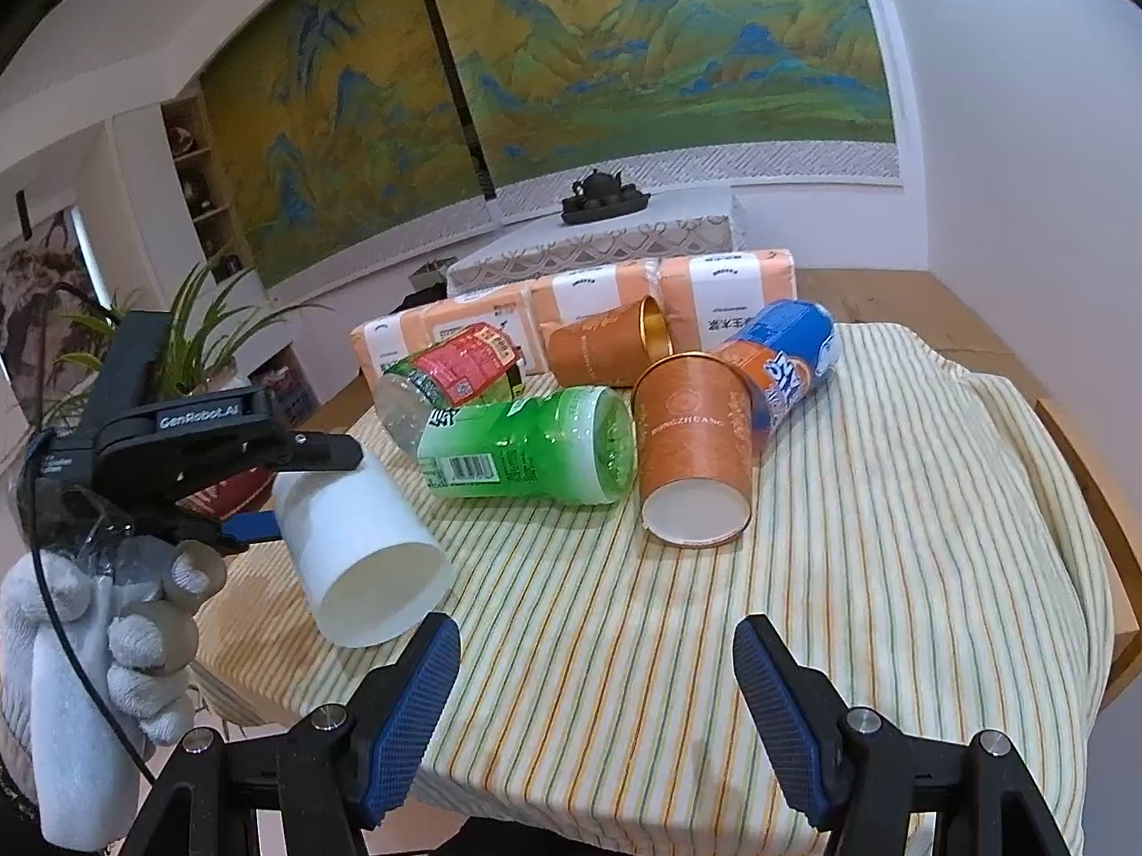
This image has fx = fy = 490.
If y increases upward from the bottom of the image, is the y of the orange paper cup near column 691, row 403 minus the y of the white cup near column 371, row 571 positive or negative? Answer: positive
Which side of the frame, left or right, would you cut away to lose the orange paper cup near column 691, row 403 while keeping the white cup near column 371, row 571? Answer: right
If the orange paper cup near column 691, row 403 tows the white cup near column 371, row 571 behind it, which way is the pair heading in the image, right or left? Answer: right
